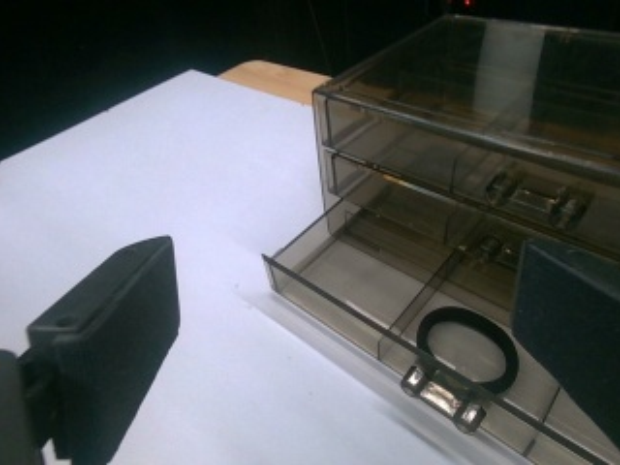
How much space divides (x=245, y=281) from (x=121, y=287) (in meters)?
0.188

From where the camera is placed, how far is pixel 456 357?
204 millimetres

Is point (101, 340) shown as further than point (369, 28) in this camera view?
No

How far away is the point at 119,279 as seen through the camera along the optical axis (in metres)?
0.071

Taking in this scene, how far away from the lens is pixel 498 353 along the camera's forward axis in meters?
0.203

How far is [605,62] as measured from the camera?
21.8 cm

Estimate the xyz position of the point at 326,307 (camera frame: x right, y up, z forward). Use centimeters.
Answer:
(0.8, -3.7, 21.0)

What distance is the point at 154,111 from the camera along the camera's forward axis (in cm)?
45.0

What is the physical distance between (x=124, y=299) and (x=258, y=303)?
0.178 metres

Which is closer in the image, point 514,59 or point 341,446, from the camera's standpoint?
point 341,446

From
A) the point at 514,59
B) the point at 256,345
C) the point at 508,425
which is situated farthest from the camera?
the point at 514,59

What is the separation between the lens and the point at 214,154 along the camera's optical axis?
36.9cm

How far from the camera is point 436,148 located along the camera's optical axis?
0.606ft

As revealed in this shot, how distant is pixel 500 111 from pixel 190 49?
110.1cm

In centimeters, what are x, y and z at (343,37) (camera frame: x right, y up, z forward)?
(10.8, 62.7, 135.5)

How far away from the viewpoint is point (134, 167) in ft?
1.197

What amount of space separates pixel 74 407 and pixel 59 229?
0.973 ft
